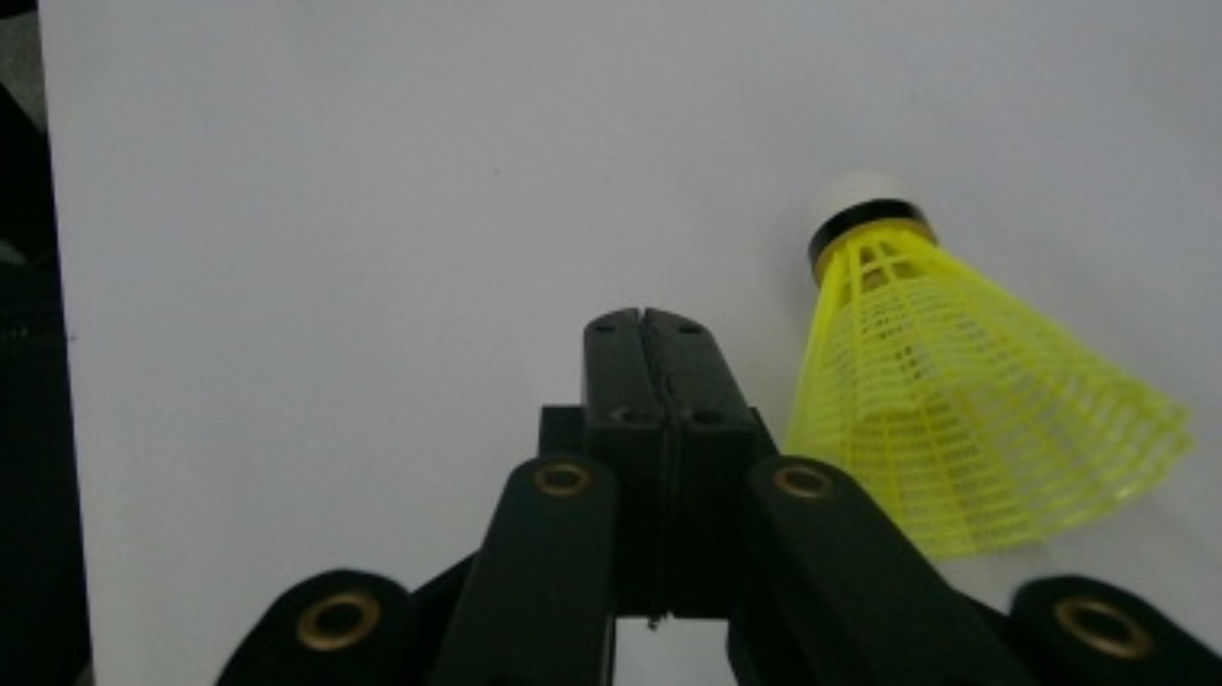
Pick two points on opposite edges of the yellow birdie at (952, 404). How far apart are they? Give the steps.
Real span ≈ 6.5 cm
Opposite edges: (816, 301), (1097, 514)
Span in the image = √((1097 - 816)² + (514 - 301)²) = 353 px
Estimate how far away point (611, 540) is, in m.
0.061
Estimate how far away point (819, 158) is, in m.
0.185
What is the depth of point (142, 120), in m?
0.231
